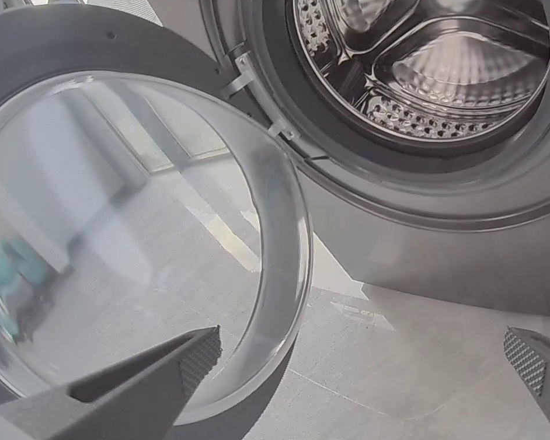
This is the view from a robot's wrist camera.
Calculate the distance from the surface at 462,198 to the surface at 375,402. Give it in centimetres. Straight line: 39.8 centimetres.
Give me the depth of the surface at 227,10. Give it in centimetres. About 29.0 centimetres from the camera.
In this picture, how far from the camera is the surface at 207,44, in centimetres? It's about 35.4 centimetres away.
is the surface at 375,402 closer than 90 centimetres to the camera Yes
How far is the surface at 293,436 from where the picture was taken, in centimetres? Estimated at 52.3 centimetres.
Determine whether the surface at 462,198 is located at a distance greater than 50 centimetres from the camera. No
